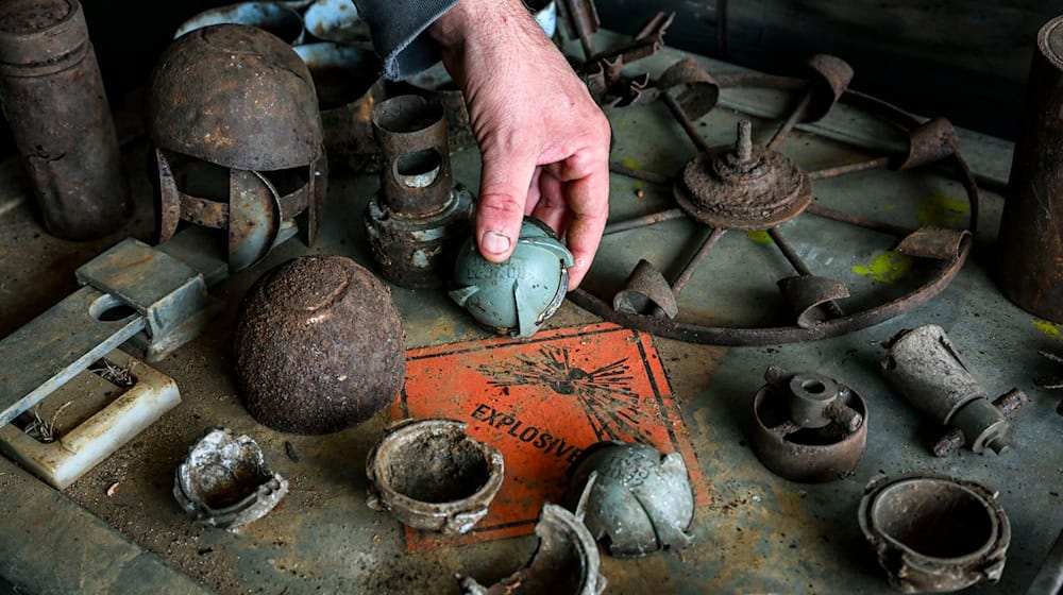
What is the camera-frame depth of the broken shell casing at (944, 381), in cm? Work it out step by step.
Edges: (908, 329), (998, 454)
True size across the view ≈ 7.5 cm
Apparent size = √((998 − 908)² + (454 − 329)²) = 154 px
Focal length ≈ 1020 px
Depth = focal length × true size / apparent size = 1020 × 7.5 / 154 = 49.7 cm
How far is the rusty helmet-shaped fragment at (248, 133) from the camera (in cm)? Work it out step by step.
Edges: (234, 24), (234, 272)
True size across the view ≈ 13.4 cm
Apparent size = 272 − 24 = 248 px
Depth = focal length × true size / apparent size = 1020 × 13.4 / 248 = 55.1 cm
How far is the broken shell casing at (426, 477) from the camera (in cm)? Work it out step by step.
Edges: (366, 474), (504, 474)
True size across the view ≈ 6.3 cm
Apparent size = 504 − 366 = 138 px
Depth = focal length × true size / apparent size = 1020 × 6.3 / 138 = 46.6 cm
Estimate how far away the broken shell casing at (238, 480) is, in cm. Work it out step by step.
Edges: (198, 438), (264, 517)
True size across the view ≈ 4.8 cm
Apparent size = √((264 − 198)² + (517 − 438)²) = 103 px
Depth = focal length × true size / apparent size = 1020 × 4.8 / 103 = 47.5 cm
